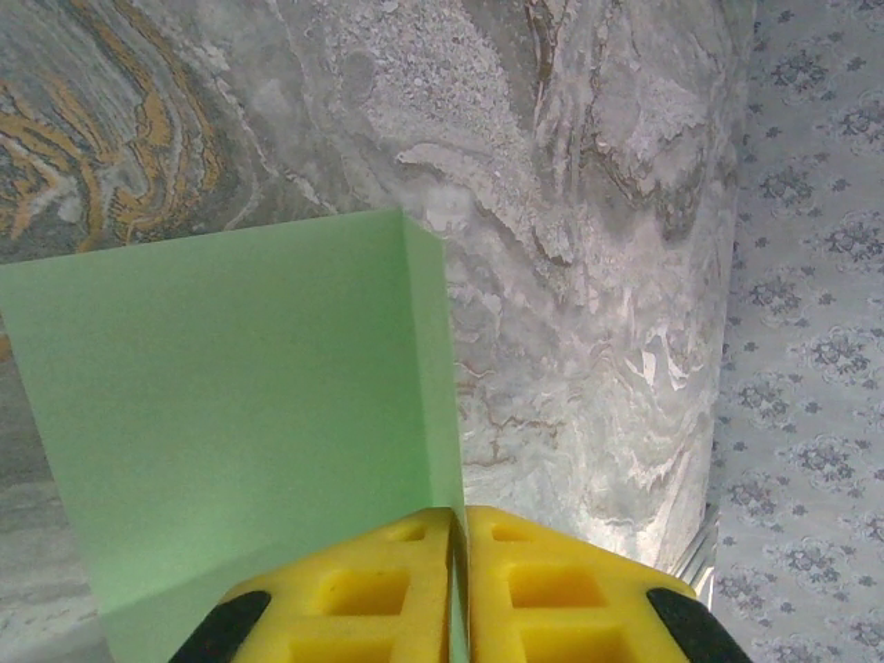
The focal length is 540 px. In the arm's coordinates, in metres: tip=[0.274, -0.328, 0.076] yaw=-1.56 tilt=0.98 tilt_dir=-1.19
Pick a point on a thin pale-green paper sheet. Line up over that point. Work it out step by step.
Thin pale-green paper sheet: pixel (249, 415)
Going straight down, the gripper lands at: (272, 467)
Error right in the picture ≈ -0.005 m
Error up in the picture ≈ 0.013 m
Picture right, in the arm's axes = (cos(yaw), sin(yaw)) = (cos(-1.56), sin(-1.56)) = (0.011, -1.000)
Picture up, in the arm's axes = (-sin(yaw), cos(yaw)) = (1.000, 0.011)
Move = error right × picture right + error up × picture up = -0.005 × (0.011, -1.000) + 0.013 × (1.000, 0.011) = (0.013, 0.005) m
New position = tip + move = (0.274, -0.328) + (0.013, 0.005) = (0.287, -0.323) m
Distance to move = √(0.013² + 0.005²) = 0.014 m
Lined up to begin with (within 0.02 m)? 0.014 < 0.02, so yes
